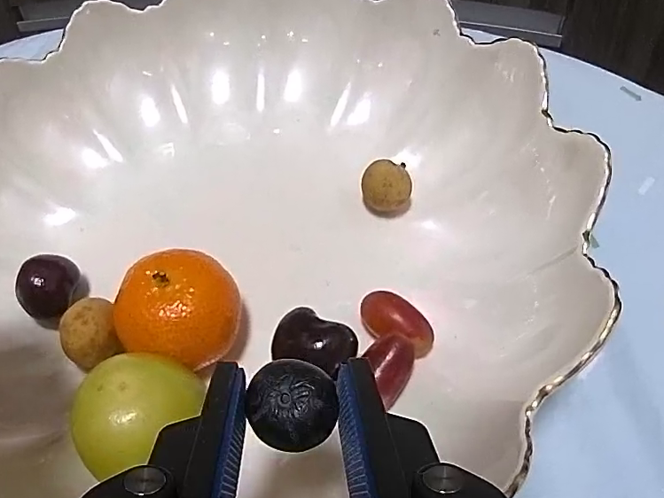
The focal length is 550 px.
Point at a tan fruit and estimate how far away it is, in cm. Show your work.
Pixel: (386, 184)
Edge pixels: (386, 159), (386, 216)
Size in pixels = 216 - 159 = 57 px
Physical size ~ 2.5 cm
Depth = focal length * physical size / size in pixels = 550 * 2.5 / 57 = 24.1 cm
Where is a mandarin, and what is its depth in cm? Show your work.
Pixel: (176, 307)
Edge pixels: (119, 289), (242, 323)
Size in pixels = sqrt((242 - 119)**2 + (323 - 289)**2) = 128 px
Physical size ~ 4.6 cm
Depth = focal length * physical size / size in pixels = 550 * 4.6 / 128 = 19.8 cm
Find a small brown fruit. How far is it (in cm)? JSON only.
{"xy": [88, 330], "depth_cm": 19.4}
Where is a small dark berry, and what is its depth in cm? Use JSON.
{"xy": [292, 406], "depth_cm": 11.2}
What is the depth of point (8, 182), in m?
0.241
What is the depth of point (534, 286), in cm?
17.9
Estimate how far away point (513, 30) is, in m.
0.458
